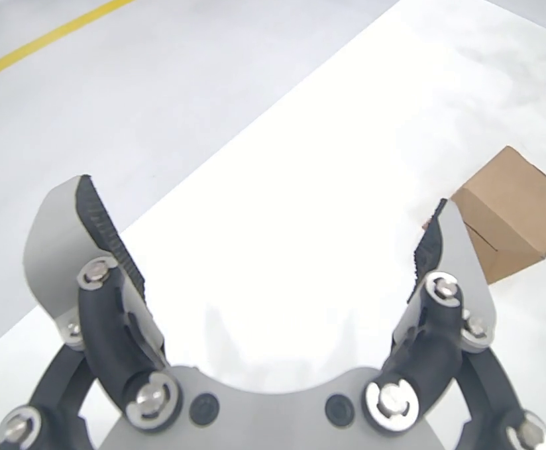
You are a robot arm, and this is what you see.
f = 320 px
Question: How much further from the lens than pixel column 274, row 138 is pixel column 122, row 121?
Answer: 79.1cm

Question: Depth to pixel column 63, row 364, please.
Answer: 8.2cm

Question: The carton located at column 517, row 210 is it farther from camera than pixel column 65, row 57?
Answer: No

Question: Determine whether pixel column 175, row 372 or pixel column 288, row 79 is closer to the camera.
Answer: Pixel column 175, row 372

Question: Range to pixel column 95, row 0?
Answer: 154.5cm

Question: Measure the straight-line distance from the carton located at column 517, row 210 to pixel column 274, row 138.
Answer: 25.3cm

